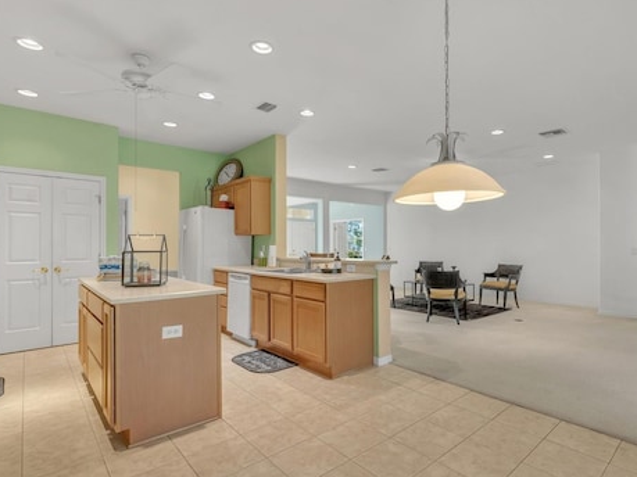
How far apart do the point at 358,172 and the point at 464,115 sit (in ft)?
12.8

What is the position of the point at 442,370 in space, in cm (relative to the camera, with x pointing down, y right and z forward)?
(127, 120, 346)

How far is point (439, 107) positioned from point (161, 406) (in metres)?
3.84

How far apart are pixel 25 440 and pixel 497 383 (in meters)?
3.44

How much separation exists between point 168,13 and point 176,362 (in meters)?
2.33

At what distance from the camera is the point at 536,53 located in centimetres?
284

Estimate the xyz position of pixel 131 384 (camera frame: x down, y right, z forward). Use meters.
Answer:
(0.90, -1.13, 2.44)

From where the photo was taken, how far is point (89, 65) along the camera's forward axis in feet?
11.2

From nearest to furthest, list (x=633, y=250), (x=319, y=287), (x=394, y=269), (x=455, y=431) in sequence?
(x=455, y=431)
(x=319, y=287)
(x=633, y=250)
(x=394, y=269)

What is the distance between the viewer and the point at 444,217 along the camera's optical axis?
910 centimetres

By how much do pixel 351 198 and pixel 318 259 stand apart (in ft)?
19.2

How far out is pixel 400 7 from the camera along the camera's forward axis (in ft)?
7.82

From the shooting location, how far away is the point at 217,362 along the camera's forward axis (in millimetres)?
2733

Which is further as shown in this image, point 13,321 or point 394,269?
point 394,269

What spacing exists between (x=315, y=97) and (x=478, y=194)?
2.26 m

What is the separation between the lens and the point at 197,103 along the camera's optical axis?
4.25 metres

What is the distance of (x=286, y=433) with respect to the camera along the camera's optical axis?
2.44m

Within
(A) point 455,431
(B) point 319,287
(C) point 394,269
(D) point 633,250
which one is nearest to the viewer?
(A) point 455,431

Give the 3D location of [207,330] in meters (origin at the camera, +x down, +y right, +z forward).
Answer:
(0.64, -0.76, 2.70)

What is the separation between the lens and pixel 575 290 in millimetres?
6688

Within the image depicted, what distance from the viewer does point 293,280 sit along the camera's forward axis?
3751 mm

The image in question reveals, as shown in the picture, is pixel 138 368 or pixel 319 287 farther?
pixel 319 287
